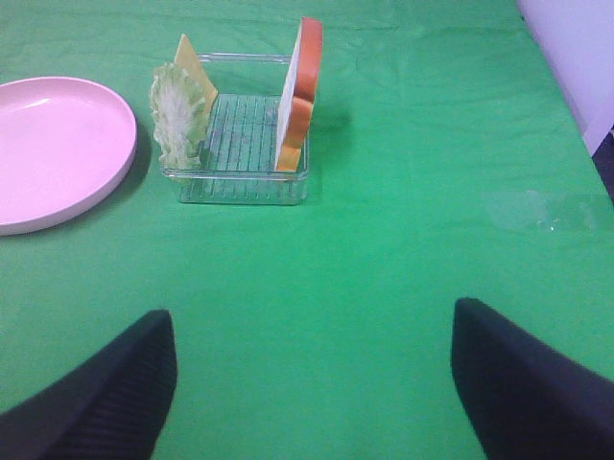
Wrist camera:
What's the distance from my viewpoint to the lettuce at 180,119? I need it in meters. Round it.
=> 0.46 m
the depth at pixel 422,265? I need it in meters. Round it.
=> 0.42 m
Estimate the camera's range to pixel 162,234. I need it in meters. Round it.
=> 0.43 m
Range to pixel 186,140? I need it in meters. Round it.
=> 0.46 m
Can you tell how much farther the camera is from pixel 75,20 than from pixel 239,327? I need it in meters. Round it.
=> 0.28 m
